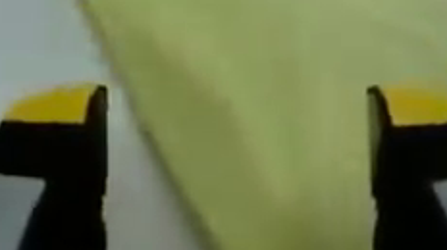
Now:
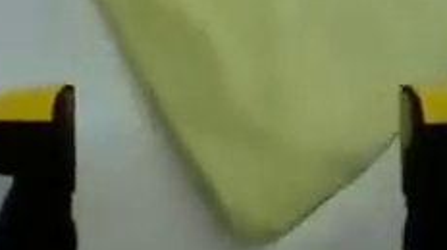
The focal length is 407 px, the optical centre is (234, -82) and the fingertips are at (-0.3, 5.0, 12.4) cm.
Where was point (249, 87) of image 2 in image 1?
[263, 148]
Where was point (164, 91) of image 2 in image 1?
[174, 153]
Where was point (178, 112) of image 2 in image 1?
[191, 182]
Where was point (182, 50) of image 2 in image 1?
[196, 115]
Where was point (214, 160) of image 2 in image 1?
[228, 230]
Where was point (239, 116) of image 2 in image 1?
[255, 186]
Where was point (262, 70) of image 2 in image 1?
[278, 133]
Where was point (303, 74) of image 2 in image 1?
[318, 135]
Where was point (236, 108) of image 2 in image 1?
[251, 178]
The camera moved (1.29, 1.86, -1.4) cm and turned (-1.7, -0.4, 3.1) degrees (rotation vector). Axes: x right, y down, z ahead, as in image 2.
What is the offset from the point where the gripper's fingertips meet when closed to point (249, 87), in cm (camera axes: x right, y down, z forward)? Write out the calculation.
In image 1: (263, 148)
Lens distortion: too large to triangulate
Estimated depth ≈ 17.0 cm
Right of the camera ≈ 0.7 cm
Down from the camera ≈ 7.6 cm
Offset = (right, down, depth) - fingertips = (0.7, 7.6, 17.0) - (-0.3, 5.0, 12.4) = (1.0, 2.6, 4.6) cm
If I closed now, would that point be between the fingertips? no
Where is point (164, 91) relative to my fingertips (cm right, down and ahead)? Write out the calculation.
In image 1: (174, 153)
Lens distortion: too large to triangulate
Estimated depth ≈ 15.3 cm
Right of the camera ≈ -2.8 cm
Down from the camera ≈ 7.1 cm
Offset = (right, down, depth) - fingertips = (-2.8, 7.1, 15.3) - (-0.3, 5.0, 12.4) = (-2.5, 2.1, 2.9) cm
If I closed now, would that point be between the fingertips? no
